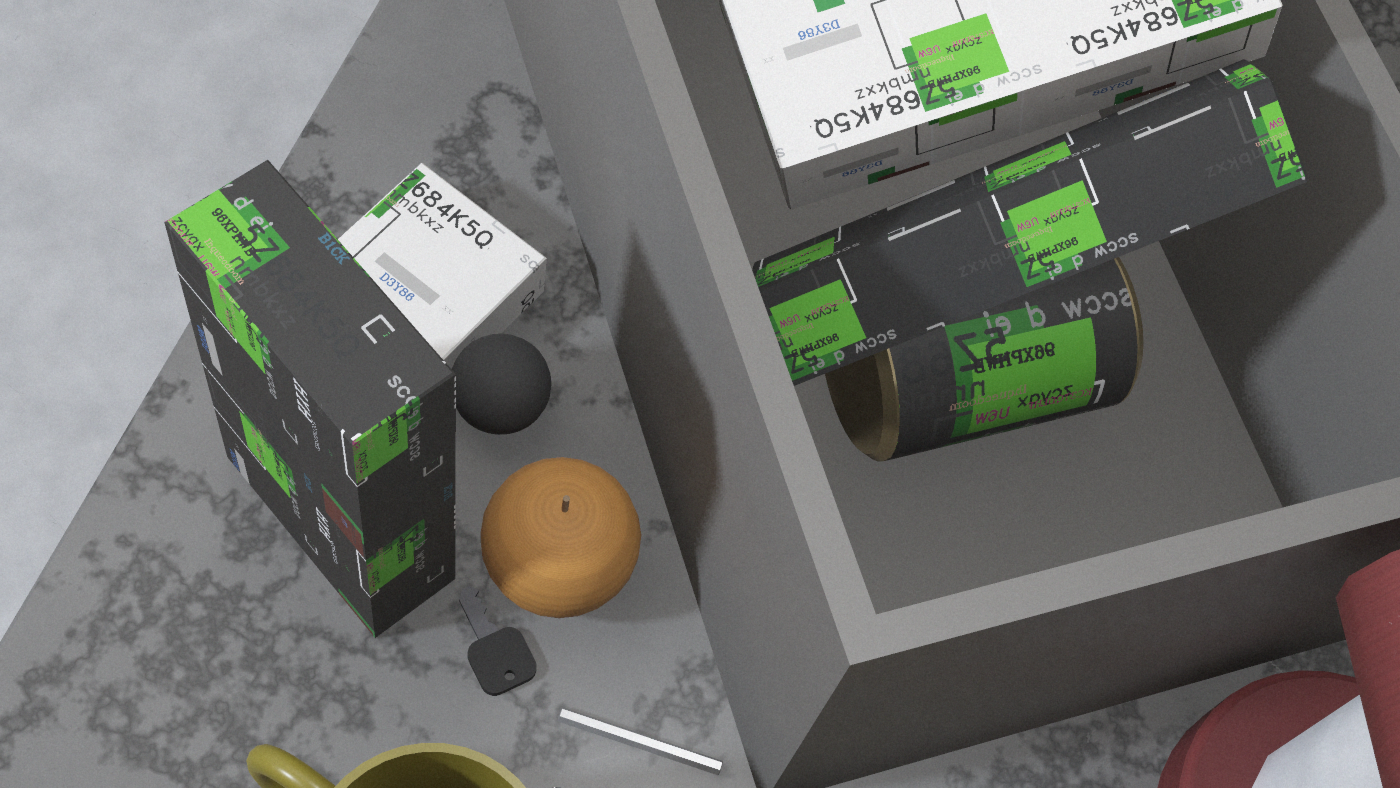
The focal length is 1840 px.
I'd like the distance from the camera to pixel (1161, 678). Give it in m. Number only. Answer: 0.696
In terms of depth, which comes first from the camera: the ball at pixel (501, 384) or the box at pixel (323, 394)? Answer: box
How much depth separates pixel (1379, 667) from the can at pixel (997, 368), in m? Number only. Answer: 0.147
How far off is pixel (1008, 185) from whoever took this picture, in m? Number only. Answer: 0.632
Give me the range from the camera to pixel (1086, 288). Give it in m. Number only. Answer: 0.709
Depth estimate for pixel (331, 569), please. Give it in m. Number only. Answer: 0.681
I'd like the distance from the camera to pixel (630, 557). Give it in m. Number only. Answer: 0.679
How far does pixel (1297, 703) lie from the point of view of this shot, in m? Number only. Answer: 0.689
